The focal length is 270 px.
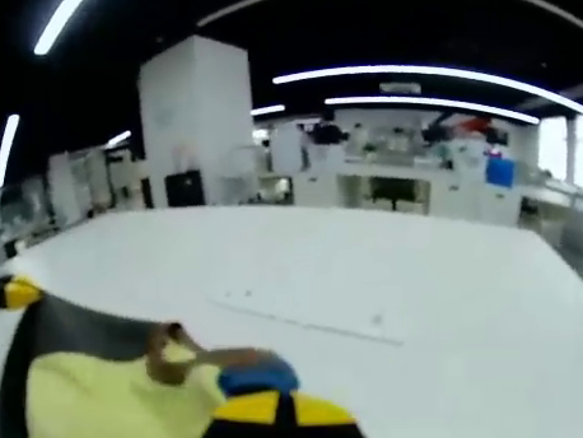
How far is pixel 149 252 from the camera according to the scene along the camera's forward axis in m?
0.62

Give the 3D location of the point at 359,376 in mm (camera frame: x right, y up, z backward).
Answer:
(71, -153, -227)

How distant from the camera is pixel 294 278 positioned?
443mm

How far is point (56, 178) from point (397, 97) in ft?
23.53

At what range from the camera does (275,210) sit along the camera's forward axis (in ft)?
3.09

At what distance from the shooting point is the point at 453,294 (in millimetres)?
349

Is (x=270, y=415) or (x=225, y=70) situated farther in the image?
(x=225, y=70)

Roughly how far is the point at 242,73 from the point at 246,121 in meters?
0.71

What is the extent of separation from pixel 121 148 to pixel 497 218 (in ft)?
19.59

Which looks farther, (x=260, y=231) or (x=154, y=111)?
(x=154, y=111)

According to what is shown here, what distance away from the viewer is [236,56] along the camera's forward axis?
9.884 feet

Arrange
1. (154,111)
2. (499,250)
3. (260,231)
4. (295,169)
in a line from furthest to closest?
(154,111) > (295,169) > (260,231) > (499,250)

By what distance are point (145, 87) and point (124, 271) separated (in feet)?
10.75

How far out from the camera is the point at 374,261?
1.574 feet

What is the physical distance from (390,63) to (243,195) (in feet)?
11.72

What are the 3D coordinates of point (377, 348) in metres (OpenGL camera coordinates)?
(0.099, -0.141, -0.264)

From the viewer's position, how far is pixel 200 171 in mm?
2600

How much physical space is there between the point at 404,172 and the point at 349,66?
309.4cm

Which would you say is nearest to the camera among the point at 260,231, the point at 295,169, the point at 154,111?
the point at 260,231

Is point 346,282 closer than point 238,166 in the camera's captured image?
Yes

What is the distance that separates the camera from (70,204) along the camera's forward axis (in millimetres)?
4118

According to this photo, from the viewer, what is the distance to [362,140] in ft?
14.00

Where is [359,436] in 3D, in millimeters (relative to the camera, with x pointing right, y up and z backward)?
(23, -68, -63)
